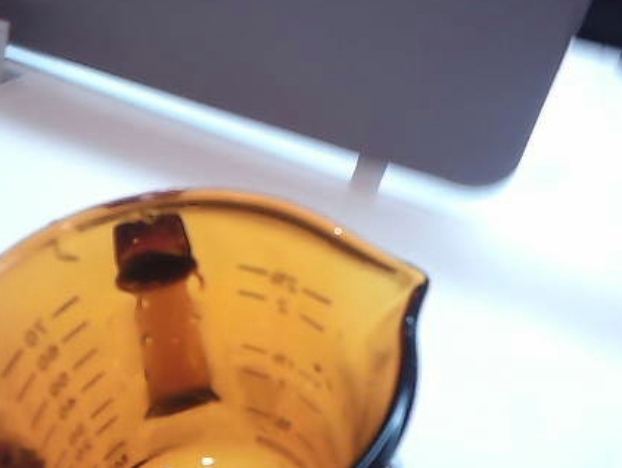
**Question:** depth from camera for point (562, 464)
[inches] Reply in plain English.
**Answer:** The camera is separated from point (562, 464) by 12.6 inches.

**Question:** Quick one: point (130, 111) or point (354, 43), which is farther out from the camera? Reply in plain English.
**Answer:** Between point (354, 43) and point (130, 111), the more distant from the lens is point (130, 111).

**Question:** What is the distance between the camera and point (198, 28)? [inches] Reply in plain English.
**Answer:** Point (198, 28) is at a depth of 19.8 inches.

